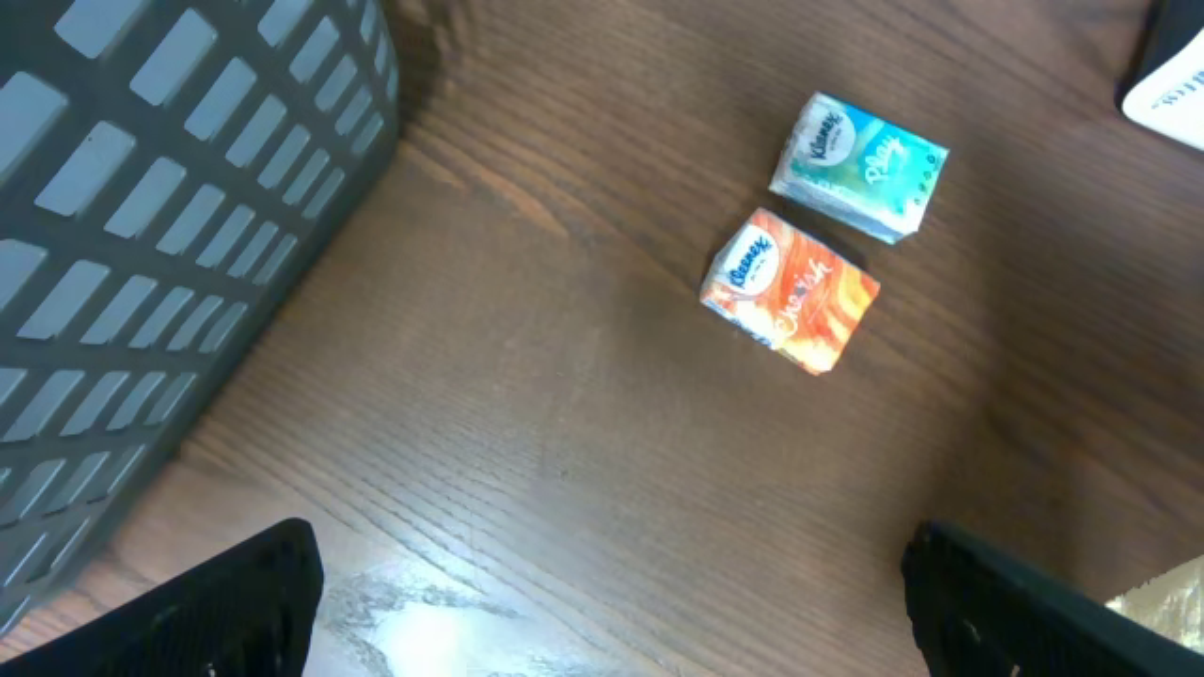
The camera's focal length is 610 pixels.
**Question:** Counting pixel columns from the left edge, does the orange tissue pack come after the middle column?
**Answer:** yes

**Question:** Which way, right or left, should the orange tissue pack be pushed, as seen from the camera, to bring it to the middle of the picture?
**Answer:** left

